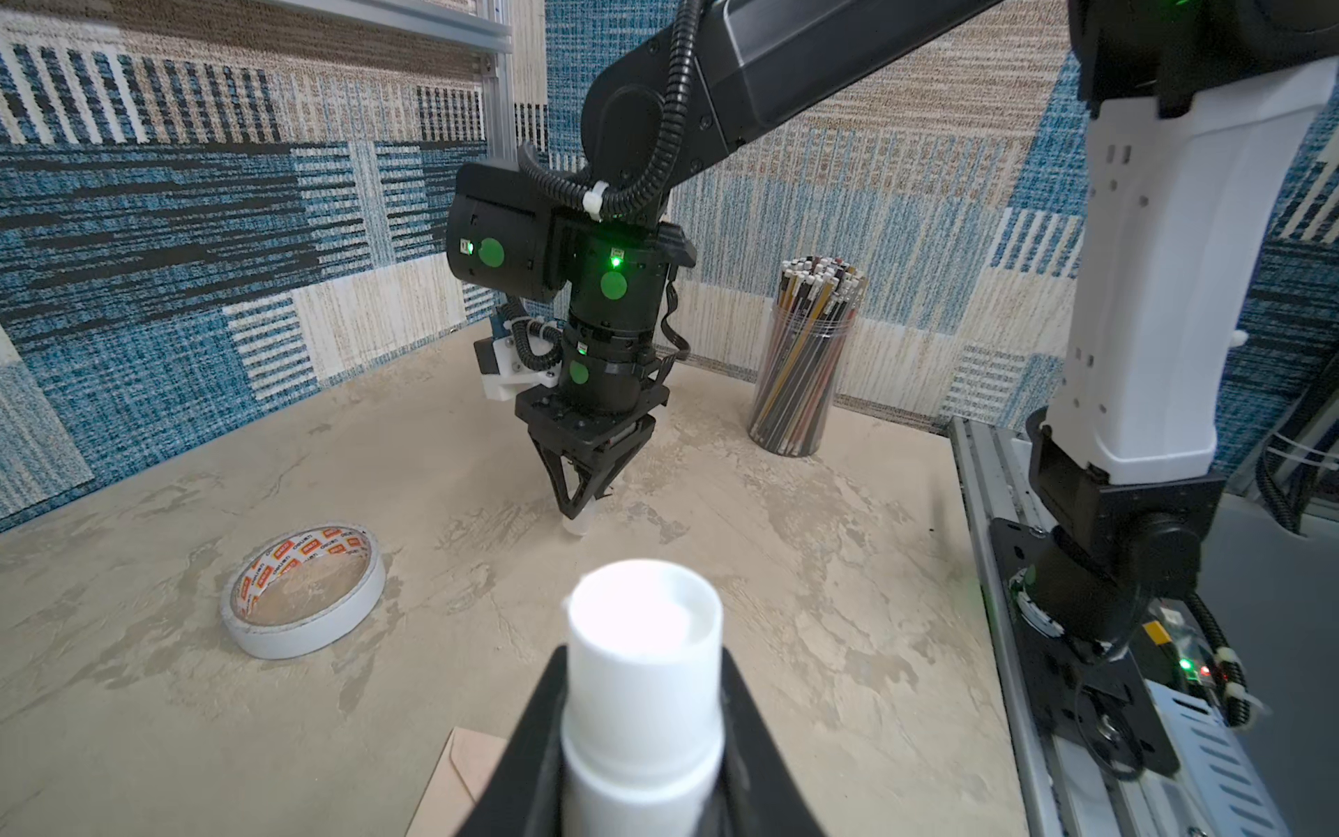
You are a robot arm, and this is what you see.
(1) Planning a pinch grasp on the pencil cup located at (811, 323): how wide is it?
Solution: I'd estimate 3.2 in.
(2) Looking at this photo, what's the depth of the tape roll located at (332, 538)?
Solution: About 14.3 in.
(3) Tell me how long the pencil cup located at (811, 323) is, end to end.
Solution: 7.0 in or so.
